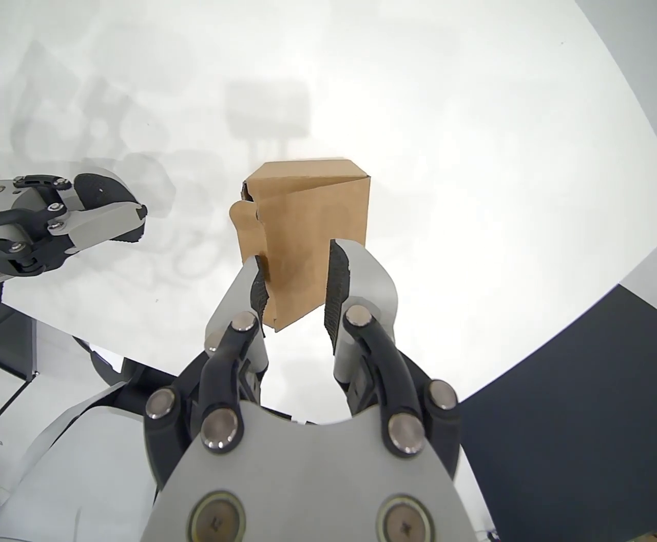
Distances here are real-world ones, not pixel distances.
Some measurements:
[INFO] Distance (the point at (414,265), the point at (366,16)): 234 millimetres.
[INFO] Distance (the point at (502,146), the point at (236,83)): 245 millimetres.
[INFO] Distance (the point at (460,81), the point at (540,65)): 73 millimetres.
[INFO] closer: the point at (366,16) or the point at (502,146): The point at (366,16).
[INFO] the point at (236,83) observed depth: 197 millimetres.
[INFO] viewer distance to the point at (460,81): 194 millimetres.
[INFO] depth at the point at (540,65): 184 millimetres.
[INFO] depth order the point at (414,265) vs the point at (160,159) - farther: The point at (414,265).
